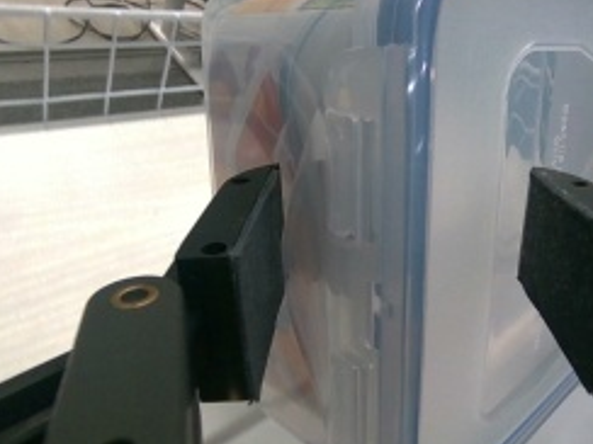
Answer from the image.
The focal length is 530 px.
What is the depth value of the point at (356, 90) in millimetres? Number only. 98
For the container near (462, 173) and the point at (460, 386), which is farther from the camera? point at (460, 386)
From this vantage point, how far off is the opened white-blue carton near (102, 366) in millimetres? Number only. no opened white-blue carton in this image
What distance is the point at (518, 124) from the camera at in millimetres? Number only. 129
